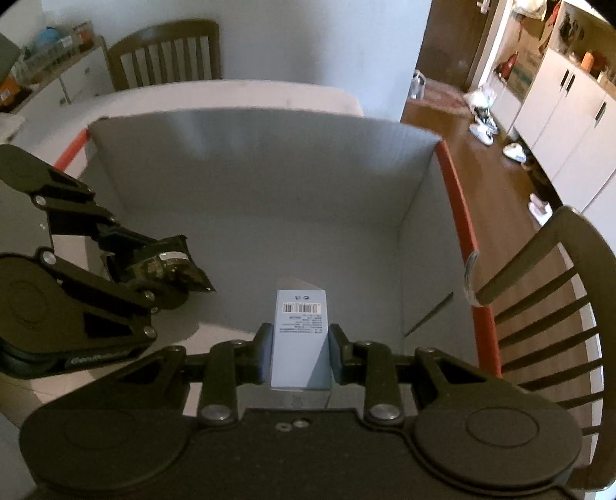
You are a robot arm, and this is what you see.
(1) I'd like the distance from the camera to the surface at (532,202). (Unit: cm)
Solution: 132.0 centimeters
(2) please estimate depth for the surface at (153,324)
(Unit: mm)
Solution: 181 millimeters
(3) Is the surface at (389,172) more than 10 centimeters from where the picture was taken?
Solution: yes
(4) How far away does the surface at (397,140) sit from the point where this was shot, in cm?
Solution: 16.8 centimeters
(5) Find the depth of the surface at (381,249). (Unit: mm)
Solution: 223 millimeters
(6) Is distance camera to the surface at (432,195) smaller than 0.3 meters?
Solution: yes
